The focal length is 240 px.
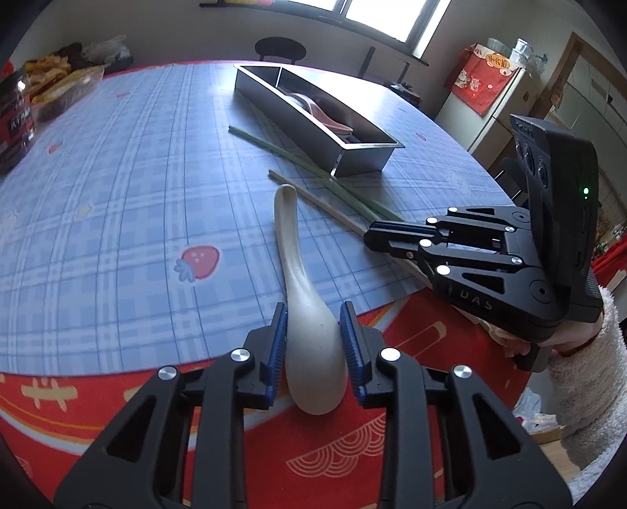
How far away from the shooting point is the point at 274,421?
0.322 ft

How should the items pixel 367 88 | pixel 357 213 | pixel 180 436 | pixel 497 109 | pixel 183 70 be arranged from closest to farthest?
pixel 180 436, pixel 357 213, pixel 183 70, pixel 367 88, pixel 497 109

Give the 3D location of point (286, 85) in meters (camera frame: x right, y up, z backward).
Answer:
(-0.046, 0.284, -0.343)

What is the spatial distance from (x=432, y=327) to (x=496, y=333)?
80mm

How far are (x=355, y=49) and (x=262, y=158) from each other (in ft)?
4.889

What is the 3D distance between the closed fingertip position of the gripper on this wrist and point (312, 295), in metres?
0.011

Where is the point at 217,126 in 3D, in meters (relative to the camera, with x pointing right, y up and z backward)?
(-0.108, 0.140, -0.230)

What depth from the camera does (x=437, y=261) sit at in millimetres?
132

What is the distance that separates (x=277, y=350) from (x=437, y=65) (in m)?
2.158

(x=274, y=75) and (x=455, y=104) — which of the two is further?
(x=455, y=104)

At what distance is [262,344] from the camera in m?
0.084

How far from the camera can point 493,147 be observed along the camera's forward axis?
55.38 inches

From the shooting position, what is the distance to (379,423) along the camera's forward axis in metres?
0.108

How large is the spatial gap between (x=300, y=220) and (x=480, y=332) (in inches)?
7.28

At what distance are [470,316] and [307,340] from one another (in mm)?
154

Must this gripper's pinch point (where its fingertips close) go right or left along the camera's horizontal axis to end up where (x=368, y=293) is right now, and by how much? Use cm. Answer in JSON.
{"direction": "right", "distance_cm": 3.8}

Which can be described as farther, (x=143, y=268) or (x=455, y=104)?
(x=455, y=104)

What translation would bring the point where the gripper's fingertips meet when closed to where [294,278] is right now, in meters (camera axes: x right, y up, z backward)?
(-0.011, 0.019, -0.011)

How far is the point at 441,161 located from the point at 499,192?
19.1 cm

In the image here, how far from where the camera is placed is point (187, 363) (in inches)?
4.02

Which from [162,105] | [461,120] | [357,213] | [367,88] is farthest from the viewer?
[461,120]

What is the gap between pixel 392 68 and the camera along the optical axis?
1262 millimetres

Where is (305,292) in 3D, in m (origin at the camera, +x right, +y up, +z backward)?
(-0.004, -0.023, -0.133)

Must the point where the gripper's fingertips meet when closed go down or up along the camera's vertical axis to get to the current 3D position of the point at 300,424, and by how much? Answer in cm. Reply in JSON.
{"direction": "down", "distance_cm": 5.3}

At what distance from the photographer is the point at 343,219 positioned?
7.51 inches

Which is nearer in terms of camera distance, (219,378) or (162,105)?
(219,378)

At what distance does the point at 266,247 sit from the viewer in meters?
0.157
